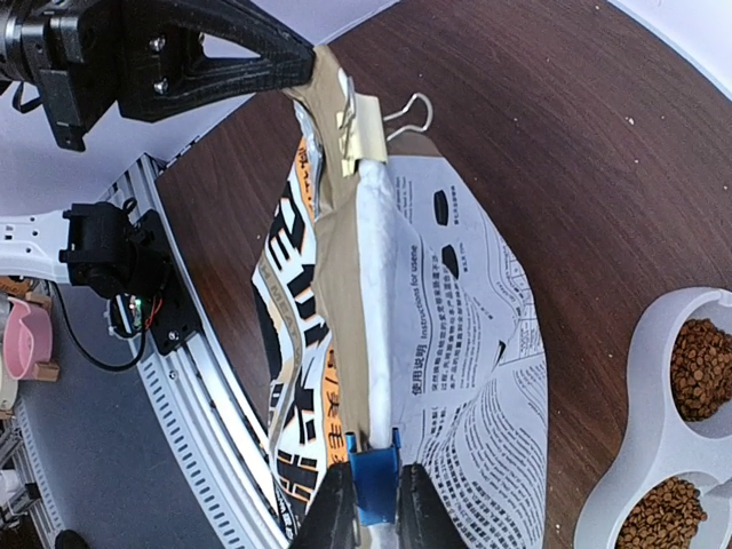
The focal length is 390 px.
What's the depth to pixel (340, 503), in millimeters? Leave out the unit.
70

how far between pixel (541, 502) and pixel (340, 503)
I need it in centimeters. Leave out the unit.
14.0

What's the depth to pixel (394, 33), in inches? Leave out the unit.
18.3

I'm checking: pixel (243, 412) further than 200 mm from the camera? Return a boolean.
True

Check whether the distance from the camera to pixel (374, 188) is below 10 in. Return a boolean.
True

